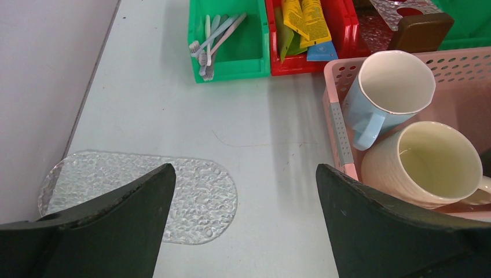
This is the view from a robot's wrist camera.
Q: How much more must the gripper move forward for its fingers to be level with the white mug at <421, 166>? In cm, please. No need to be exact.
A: Roughly 11 centimeters ahead of the tips.
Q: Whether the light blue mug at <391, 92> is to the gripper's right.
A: yep
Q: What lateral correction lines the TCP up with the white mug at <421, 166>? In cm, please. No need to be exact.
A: Best guess: 24 centimeters to the right.
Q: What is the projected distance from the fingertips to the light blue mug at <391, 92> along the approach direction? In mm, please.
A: I'd say 166 millimeters.
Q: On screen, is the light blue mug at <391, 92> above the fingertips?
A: Yep.
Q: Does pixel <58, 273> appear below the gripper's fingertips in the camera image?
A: Yep.
